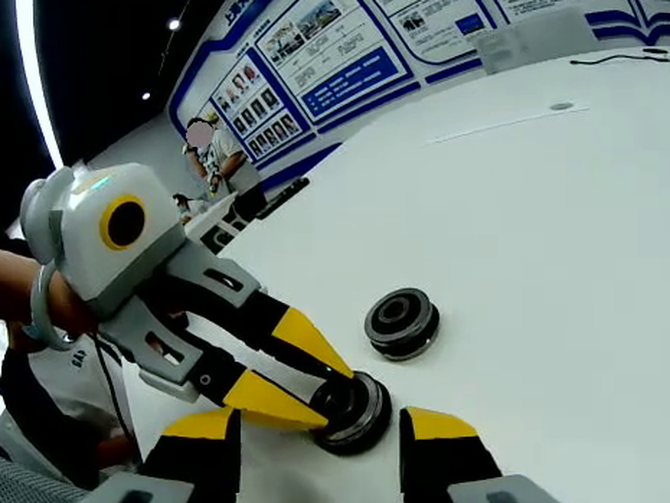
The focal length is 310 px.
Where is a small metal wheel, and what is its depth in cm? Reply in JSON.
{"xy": [402, 323], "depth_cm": 15.7}
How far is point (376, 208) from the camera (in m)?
0.357
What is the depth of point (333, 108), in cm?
242.3
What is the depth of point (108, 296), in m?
0.130
